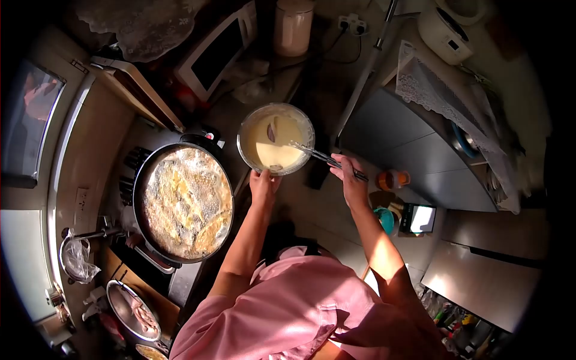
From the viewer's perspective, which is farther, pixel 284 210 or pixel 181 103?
pixel 284 210

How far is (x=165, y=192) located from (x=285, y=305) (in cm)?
51.7

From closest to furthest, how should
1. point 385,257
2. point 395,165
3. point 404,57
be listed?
point 385,257, point 404,57, point 395,165

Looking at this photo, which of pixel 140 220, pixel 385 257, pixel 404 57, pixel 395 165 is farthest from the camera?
pixel 395 165

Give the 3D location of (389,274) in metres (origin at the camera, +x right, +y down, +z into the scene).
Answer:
(0.255, 0.216, 0.318)

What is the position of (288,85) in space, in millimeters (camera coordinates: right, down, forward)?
(50, -380, 680)

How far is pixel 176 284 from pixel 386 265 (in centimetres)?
75.8

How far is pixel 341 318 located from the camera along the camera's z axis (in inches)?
7.81

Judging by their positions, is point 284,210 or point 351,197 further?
point 284,210

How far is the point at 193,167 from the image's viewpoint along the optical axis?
54.6cm

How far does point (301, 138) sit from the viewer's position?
59.0 cm

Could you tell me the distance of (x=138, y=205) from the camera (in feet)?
1.703

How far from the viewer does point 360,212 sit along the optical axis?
14.72 inches

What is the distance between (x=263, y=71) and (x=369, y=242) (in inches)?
26.34

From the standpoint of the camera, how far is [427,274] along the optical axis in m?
1.406

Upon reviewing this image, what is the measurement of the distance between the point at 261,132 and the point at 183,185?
0.309m

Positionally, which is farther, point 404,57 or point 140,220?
point 140,220

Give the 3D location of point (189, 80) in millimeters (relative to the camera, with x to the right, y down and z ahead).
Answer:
(-274, -313, 478)

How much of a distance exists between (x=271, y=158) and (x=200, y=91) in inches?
13.98

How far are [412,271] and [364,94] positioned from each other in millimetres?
1854

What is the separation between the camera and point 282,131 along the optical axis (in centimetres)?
59.1

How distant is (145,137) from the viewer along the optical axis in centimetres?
64.2

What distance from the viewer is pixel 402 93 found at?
22.15 inches
